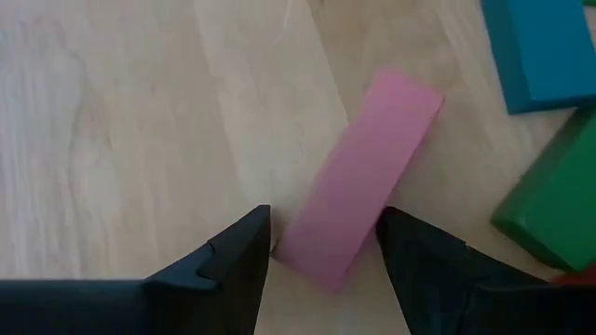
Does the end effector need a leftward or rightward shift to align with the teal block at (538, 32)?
Right.
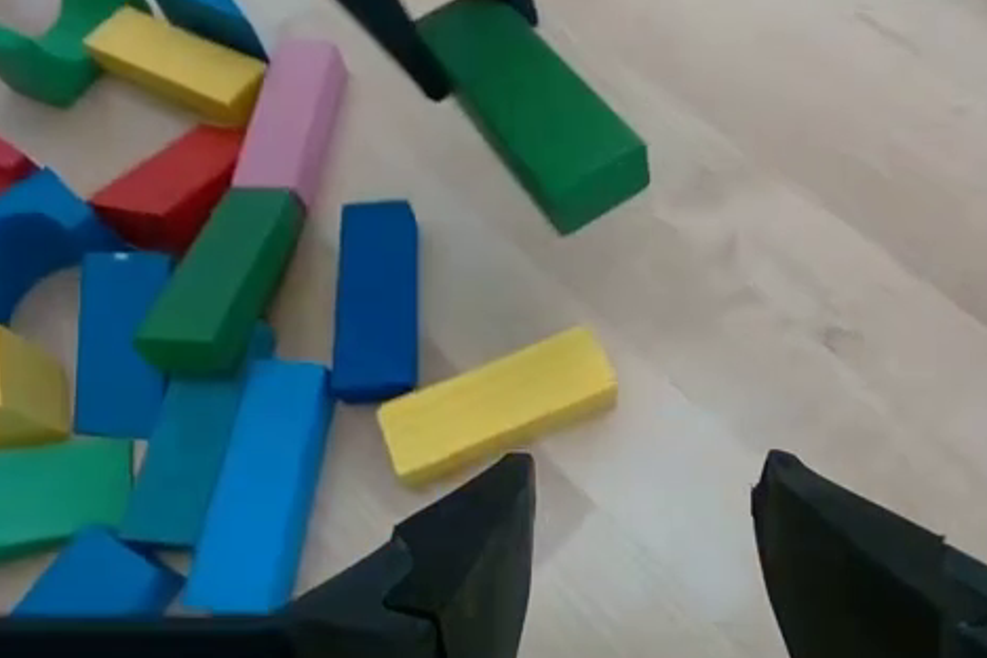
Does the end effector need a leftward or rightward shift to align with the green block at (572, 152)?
Left.
